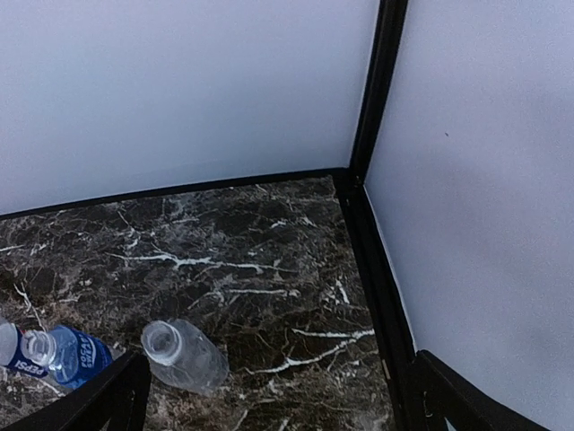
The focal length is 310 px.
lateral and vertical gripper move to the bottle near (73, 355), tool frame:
19.5 cm to the left / 12.8 cm down
